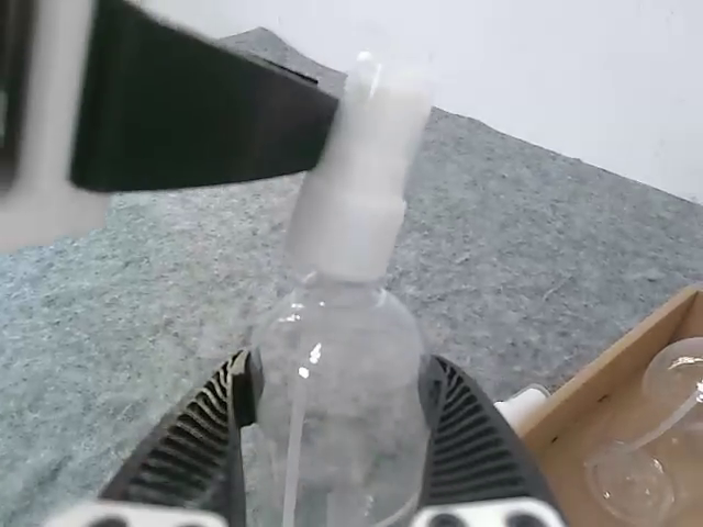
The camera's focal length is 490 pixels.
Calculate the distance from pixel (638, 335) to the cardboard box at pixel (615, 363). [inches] 0.7 inches
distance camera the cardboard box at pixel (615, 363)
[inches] 9.3 inches
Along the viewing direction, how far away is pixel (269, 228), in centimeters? 37.8 centimeters
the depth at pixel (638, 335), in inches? 9.4 inches
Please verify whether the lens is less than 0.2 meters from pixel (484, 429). yes
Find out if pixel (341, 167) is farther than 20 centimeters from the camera no
